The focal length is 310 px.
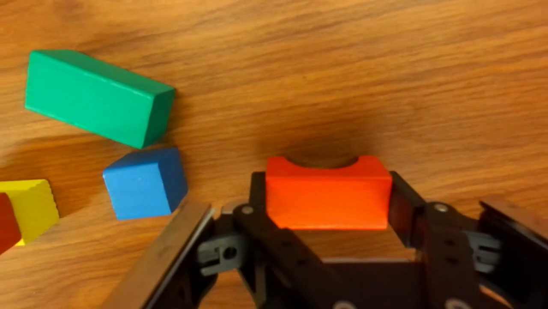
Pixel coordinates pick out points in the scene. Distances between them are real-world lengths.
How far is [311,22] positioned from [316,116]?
49 mm

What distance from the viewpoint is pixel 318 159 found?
0.183 m

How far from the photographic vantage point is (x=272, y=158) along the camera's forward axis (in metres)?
0.175

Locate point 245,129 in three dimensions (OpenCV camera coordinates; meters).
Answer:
(-0.016, -0.014, 0.180)

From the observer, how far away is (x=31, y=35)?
17.0 centimetres

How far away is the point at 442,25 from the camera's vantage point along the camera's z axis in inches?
6.15

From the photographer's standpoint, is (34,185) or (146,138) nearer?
(146,138)

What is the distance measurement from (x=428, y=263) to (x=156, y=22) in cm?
16.3

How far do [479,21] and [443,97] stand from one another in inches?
1.52

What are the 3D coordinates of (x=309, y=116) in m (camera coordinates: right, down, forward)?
(0.020, -0.021, 0.175)

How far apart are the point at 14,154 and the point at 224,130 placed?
132mm

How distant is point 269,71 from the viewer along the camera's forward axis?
169mm

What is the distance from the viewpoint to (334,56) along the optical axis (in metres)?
0.164

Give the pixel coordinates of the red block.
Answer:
(7, 223)

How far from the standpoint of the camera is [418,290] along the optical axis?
8.3 cm

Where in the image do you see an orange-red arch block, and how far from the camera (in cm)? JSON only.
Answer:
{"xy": [327, 204], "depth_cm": 15.1}

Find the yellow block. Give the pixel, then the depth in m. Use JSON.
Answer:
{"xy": [34, 205], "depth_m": 0.186}

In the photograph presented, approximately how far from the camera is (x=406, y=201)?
13.3 cm

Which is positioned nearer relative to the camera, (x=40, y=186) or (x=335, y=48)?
(x=335, y=48)
